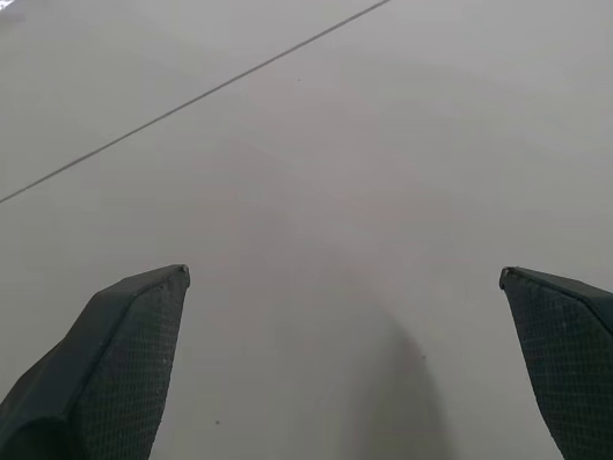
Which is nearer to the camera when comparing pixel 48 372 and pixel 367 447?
pixel 48 372

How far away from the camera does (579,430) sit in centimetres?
7.1

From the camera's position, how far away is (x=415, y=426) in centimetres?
11.4

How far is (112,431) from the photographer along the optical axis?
0.062m

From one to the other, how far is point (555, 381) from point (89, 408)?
2.95 inches

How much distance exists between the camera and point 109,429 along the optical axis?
0.201ft

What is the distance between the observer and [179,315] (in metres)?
0.097

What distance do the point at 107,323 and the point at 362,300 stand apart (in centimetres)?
8.6

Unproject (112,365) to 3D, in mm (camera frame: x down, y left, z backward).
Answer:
(19, 27, -63)

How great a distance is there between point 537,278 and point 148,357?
74 millimetres

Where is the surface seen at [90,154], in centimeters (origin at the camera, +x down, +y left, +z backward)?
(-3.5, 10.0, -21.2)

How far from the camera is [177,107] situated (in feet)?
0.734

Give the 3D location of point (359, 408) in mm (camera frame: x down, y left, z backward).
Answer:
(47, -14, -120)

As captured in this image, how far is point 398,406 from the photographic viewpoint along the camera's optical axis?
11.8cm

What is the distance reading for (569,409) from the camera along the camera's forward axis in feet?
0.244

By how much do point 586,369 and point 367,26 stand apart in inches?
8.55

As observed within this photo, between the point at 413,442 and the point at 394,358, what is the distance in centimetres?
2.2

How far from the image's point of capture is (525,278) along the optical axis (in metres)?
0.093

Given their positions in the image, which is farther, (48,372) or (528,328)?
(528,328)
